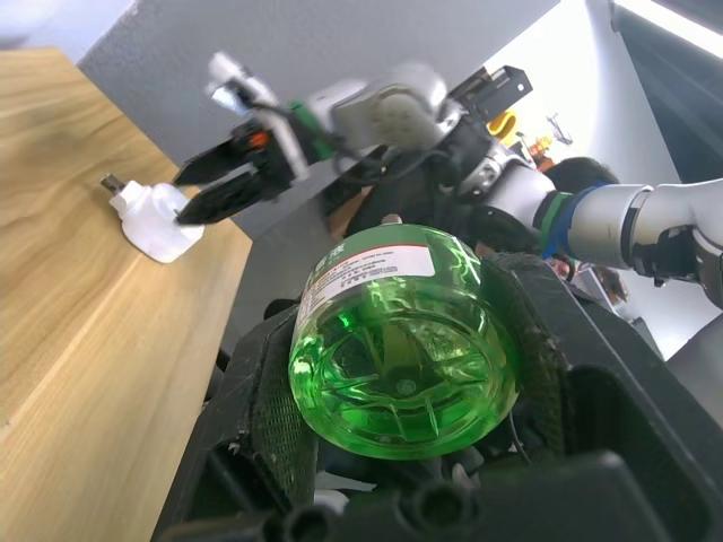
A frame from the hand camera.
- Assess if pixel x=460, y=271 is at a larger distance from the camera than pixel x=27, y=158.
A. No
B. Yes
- A. No
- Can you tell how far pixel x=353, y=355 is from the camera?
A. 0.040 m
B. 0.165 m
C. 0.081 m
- C. 0.081 m
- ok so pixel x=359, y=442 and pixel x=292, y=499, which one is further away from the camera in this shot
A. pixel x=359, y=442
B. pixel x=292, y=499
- A. pixel x=359, y=442
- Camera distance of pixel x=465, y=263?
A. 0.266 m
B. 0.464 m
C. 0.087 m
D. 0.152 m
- C. 0.087 m
